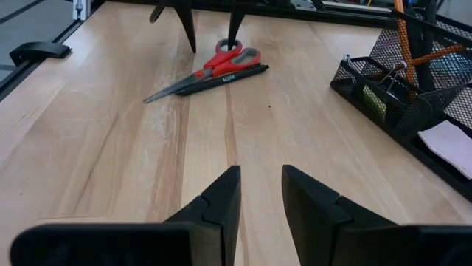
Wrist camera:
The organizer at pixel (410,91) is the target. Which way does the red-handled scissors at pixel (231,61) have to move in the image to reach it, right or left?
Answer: Right.
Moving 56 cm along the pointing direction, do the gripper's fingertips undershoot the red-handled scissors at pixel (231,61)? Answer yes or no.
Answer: No.
